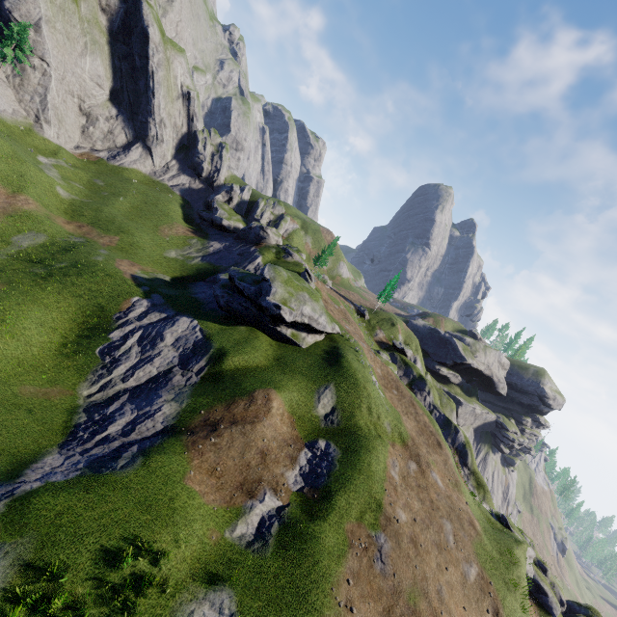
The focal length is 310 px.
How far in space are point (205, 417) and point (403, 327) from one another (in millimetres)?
50189

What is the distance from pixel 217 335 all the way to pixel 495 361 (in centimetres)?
6553

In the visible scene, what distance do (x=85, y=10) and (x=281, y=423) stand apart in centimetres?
8278

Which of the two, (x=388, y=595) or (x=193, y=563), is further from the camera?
(x=388, y=595)

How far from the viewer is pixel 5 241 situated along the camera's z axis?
33.9 meters

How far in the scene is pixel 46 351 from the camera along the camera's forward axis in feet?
89.0

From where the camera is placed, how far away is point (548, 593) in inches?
1320

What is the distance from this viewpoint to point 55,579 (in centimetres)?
1226

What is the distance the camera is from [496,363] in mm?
70812

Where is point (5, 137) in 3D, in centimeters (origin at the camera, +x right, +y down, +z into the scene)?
(-4186, -2363, 4259)

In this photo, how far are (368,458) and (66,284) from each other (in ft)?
115

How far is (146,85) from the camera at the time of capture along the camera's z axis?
62.3 metres

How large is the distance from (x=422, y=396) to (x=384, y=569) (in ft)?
109

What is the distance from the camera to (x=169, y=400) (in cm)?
2533

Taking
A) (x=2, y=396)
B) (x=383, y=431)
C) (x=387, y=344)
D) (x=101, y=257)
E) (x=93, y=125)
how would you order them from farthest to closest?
(x=93, y=125), (x=387, y=344), (x=101, y=257), (x=383, y=431), (x=2, y=396)

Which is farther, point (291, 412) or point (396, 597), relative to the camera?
point (291, 412)

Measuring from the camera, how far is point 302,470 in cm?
2327

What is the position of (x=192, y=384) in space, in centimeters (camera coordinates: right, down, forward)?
(-1040, 677, 2761)

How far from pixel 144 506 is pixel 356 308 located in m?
51.2

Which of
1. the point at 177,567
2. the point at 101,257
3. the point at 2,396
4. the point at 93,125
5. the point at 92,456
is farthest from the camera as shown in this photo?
the point at 93,125

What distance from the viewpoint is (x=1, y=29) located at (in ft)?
164

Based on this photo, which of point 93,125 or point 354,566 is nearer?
point 354,566

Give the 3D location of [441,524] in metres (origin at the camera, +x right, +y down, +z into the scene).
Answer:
(10.33, 16.86, 24.03)
